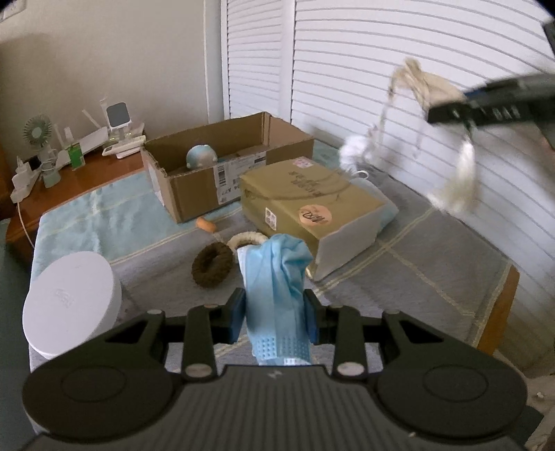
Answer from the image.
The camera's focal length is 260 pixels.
how far is the white-lidded jar @ (69, 305) from the open cardboard box @ (215, 174) in real life
Tell me briefly. Answer: Looks like 0.214 meters.
how far is the blue-white plush ball @ (201, 155) from the crumpled light-blue face mask @ (278, 273) in real life
Tell me briefly. Answer: Looks like 0.279 meters.
how far is the gold tissue pack @ (312, 204) from the spot at (90, 247) in real life
Tell me briefly. Answer: Looks like 0.281 meters.
how far is the spot at (289, 242) from the spot at (83, 317) in real life
Tell me briefly. Answer: Looks like 0.148 meters.
how far is the spot at (333, 148) from the spot at (57, 208) in real life
Tell me briefly. Answer: Looks like 0.540 meters.
how far is the spot at (248, 211) from the spot at (236, 284) in real life
Tell me briefly. Answer: Looks like 0.095 meters.
Which is farther out, the spot at (333, 148) or the gold tissue pack @ (312, 204)? Tell me briefly. Answer: The spot at (333, 148) lies farther out.
How much more depth does the blue-white plush ball @ (201, 155) have than the white-lidded jar @ (69, 305)? Tell me briefly. Answer: It's 0.216 meters deeper.
